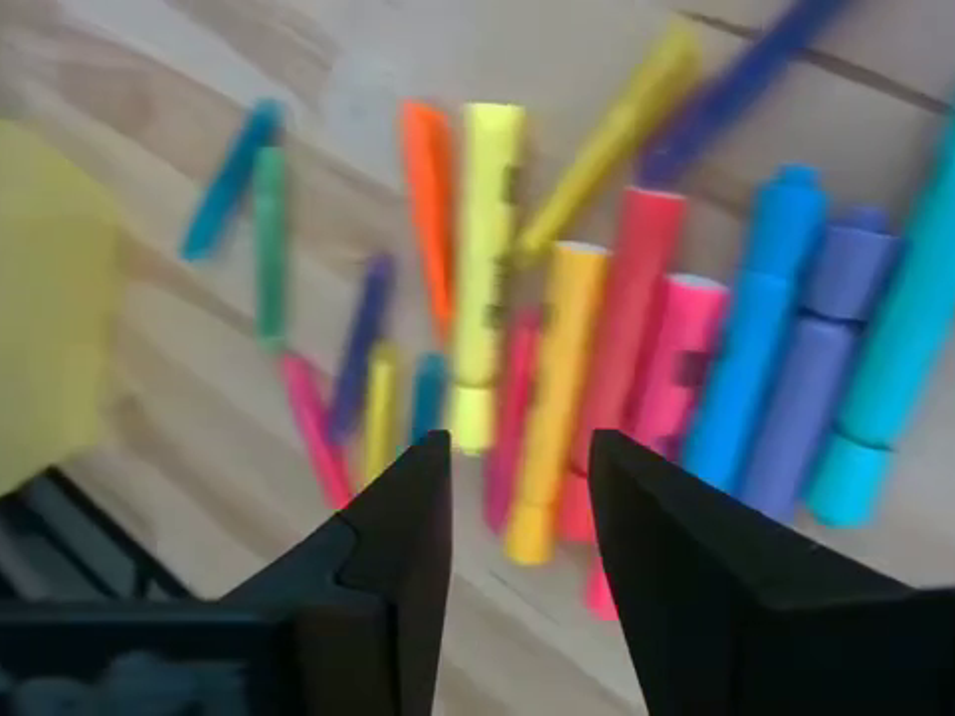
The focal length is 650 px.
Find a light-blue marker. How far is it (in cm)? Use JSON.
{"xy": [786, 227], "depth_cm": 17.0}
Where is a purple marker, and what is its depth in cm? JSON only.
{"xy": [854, 265], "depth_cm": 16.4}
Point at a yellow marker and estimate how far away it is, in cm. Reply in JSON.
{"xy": [575, 285], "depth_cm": 20.1}
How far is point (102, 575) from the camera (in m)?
0.43
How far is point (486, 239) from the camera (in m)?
0.21
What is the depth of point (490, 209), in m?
0.21
